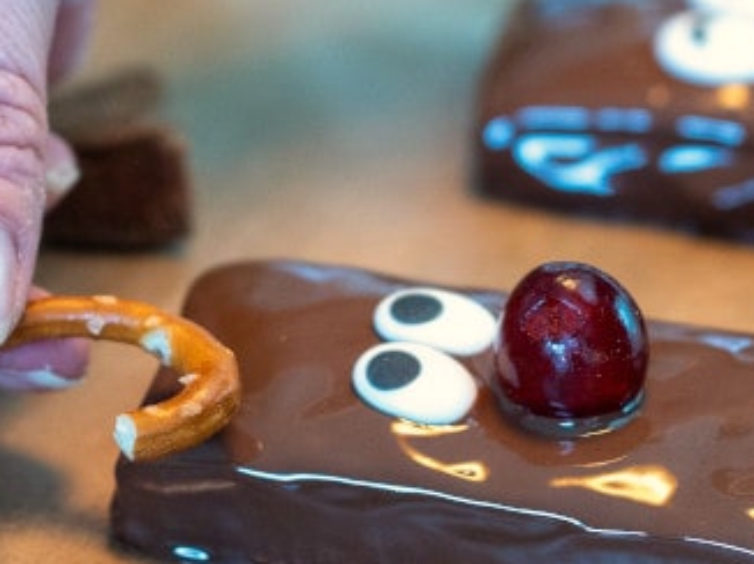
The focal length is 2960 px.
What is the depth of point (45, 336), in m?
0.314
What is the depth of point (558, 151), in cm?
39.0
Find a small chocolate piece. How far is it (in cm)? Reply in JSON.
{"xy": [542, 511], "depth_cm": 30.6}
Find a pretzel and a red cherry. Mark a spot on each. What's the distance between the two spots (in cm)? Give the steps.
Pretzel: at (158, 340), depth ≈ 31.3 cm
Red cherry: at (570, 347), depth ≈ 30.8 cm
Gap across the image ≈ 4.4 cm
Depth gap = 31.3 - 30.8 = 0.5 cm
Distance = √(gap across the image² + depth gap²) = √(4.4² + 0.5²) = 4.4 cm
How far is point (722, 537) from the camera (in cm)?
30.4
